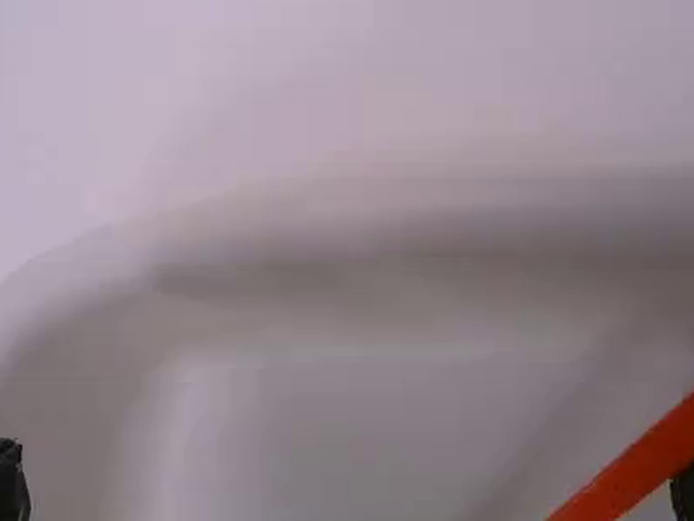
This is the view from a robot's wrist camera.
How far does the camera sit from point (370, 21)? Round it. Somewhere near 15 centimeters.
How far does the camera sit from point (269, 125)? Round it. Somewhere near 16 centimeters.
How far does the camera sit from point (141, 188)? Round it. Somewhere near 17 centimeters.
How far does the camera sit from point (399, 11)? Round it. Somewhere near 15 centimeters.
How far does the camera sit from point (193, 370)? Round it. Somewhere near 16 centimeters.
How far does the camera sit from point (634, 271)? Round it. Somewhere near 12 centimeters.
